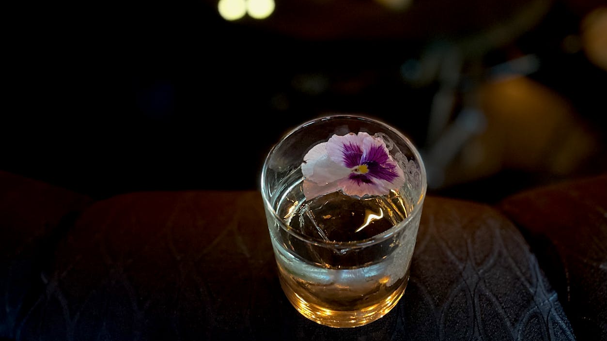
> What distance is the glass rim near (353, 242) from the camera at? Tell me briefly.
About 392 millimeters from the camera.
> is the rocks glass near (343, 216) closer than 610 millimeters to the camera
yes
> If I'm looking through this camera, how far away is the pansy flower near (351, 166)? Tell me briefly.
Roughly 428 millimeters from the viewpoint.
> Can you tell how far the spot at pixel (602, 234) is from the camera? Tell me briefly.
It's roughly 465 millimeters from the lens.
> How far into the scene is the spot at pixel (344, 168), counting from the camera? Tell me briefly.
Estimated at 429 millimeters.
